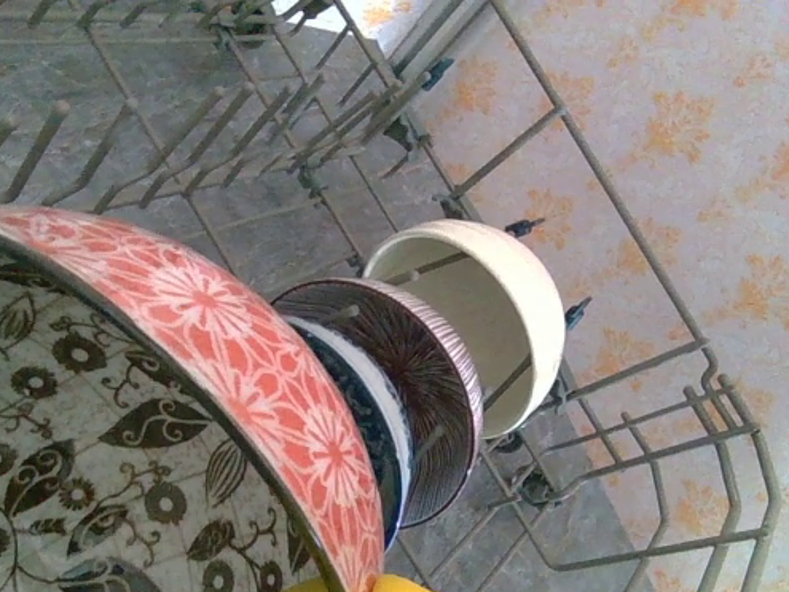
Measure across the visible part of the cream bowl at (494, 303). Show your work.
True size ≈ 9.8 cm
Edges: (419, 225), (547, 395)
Size in pixels = √((547 - 419)² + (395 - 225)²) = 213 px
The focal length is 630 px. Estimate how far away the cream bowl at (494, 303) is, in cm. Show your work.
Depth = focal length · true size / size in pixels = 630 · 9.8 / 213 = 29.0 cm
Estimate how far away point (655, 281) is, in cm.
50.5
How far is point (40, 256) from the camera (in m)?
0.070
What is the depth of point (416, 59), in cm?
58.5
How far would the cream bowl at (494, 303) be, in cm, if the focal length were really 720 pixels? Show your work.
Depth = focal length · true size / size in pixels = 720 · 9.8 / 213 = 33.1 cm
